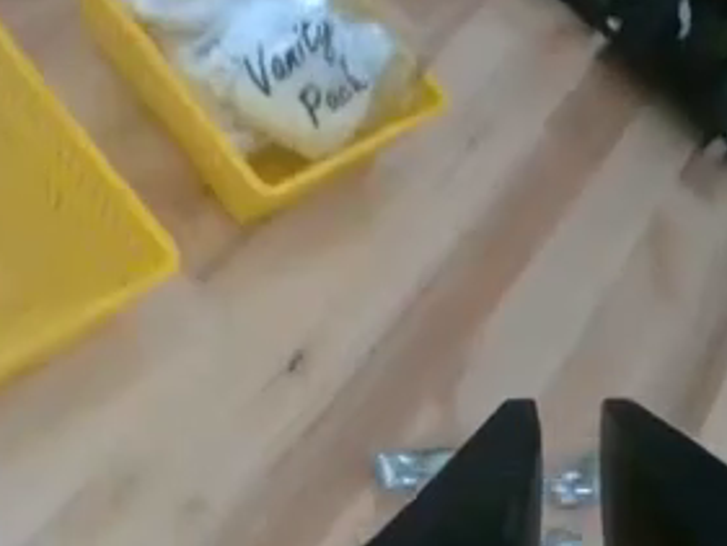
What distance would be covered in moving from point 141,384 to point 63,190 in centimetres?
8.6

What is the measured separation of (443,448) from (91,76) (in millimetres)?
241

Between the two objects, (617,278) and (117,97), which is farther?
(617,278)

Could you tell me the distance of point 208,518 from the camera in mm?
348

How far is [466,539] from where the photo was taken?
66 mm

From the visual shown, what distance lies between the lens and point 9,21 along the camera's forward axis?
420 millimetres

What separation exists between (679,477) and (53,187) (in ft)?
1.117

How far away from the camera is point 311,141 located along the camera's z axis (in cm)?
38.7

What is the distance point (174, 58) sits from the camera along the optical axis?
1.250ft

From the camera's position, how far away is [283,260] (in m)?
0.411

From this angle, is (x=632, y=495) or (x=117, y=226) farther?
(x=117, y=226)

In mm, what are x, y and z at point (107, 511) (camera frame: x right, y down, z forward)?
(-96, 92, 339)

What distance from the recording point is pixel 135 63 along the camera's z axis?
38.8 centimetres

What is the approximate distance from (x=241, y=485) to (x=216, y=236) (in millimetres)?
116

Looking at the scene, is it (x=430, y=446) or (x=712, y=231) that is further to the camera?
(x=712, y=231)

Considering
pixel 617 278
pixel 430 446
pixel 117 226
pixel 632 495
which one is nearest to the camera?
pixel 632 495

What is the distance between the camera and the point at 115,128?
414 millimetres

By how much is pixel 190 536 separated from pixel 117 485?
0.113 feet

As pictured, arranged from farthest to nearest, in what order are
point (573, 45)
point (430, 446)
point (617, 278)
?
point (573, 45) → point (617, 278) → point (430, 446)

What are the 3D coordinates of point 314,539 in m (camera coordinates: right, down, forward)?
(-0.019, 0.112, 0.357)

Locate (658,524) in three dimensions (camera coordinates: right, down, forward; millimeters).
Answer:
(27, 23, 74)

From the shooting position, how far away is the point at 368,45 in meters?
0.376

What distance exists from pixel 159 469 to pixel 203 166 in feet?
0.439
